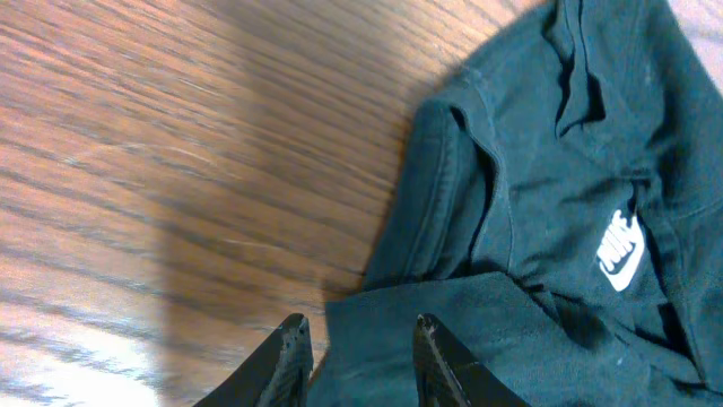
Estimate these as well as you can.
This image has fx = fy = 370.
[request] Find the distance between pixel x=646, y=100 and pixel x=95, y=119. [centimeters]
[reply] 22.5 centimeters
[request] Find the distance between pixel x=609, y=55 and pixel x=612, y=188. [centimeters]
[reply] 6.3 centimeters
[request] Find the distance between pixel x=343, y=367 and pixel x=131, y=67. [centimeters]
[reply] 12.1 centimeters
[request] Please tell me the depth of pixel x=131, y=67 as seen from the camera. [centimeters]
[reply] 11.7 centimeters
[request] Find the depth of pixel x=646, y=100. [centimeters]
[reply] 17.1 centimeters
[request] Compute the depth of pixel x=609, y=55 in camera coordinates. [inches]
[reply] 6.7 inches
